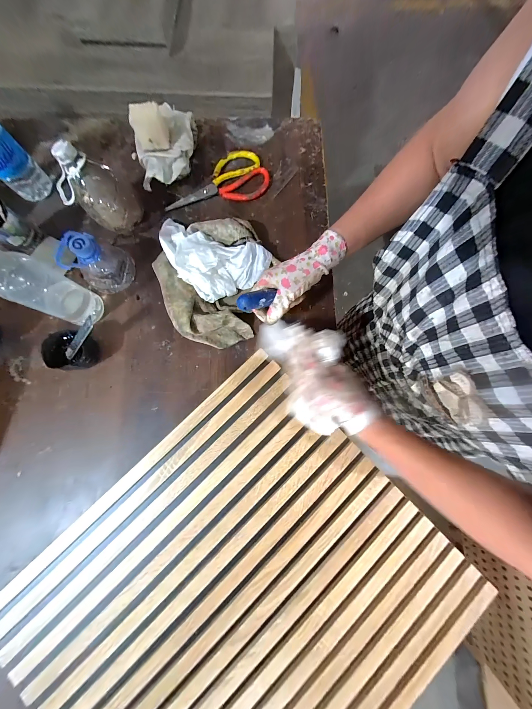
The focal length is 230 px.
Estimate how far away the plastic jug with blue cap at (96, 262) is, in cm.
39.3
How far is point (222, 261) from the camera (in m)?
0.384
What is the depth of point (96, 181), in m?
0.344
